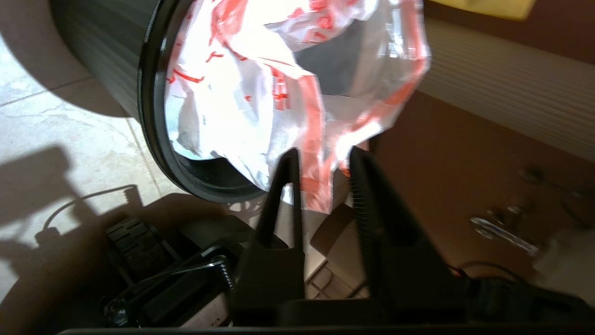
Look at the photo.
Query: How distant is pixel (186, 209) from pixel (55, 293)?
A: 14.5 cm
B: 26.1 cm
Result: B: 26.1 cm
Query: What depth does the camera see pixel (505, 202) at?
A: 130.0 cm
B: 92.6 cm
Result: B: 92.6 cm
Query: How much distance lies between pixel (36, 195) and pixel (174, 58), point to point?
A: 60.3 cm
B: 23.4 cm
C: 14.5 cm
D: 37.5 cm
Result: D: 37.5 cm
